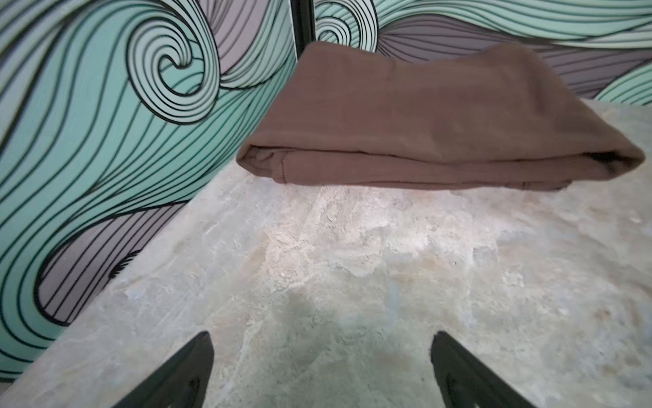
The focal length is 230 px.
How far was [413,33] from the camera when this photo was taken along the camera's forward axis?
0.370 metres

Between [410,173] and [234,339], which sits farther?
[410,173]

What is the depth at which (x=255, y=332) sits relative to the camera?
0.525 feet

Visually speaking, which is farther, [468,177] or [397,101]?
[397,101]

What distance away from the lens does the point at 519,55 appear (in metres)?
0.287

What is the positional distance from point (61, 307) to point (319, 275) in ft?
0.797

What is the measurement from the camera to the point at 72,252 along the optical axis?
20.8 centimetres

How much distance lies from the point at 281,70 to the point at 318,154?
10.32 inches

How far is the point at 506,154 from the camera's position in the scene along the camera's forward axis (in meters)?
0.199

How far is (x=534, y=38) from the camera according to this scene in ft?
1.043

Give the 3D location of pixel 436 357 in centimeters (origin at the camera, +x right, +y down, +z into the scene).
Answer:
(4.6, 5.4, 9.0)

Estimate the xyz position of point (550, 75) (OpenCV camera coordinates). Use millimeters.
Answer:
(257, -140, 255)

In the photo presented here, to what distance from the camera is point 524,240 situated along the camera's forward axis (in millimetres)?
190

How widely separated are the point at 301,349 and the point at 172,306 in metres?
0.106

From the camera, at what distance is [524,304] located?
15.9 cm

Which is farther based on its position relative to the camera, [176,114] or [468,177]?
[176,114]

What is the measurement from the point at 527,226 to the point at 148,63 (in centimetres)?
38.1

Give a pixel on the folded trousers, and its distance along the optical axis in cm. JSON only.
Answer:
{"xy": [423, 117], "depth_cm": 25.6}
